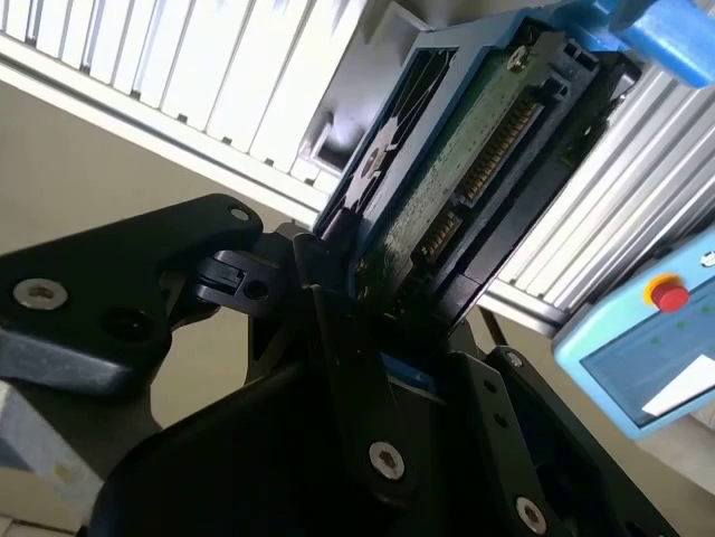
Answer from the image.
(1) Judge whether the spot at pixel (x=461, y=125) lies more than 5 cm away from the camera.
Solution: Yes.
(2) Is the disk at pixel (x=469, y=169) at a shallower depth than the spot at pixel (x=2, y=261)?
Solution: No.
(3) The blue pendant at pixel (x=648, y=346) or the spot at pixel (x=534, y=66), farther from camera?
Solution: blue pendant at pixel (x=648, y=346)
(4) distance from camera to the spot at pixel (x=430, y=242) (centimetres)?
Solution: 10.4
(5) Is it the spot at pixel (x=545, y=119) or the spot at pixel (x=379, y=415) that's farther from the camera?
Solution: spot at pixel (x=545, y=119)
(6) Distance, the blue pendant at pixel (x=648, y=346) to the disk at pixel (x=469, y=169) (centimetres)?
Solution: 48.8
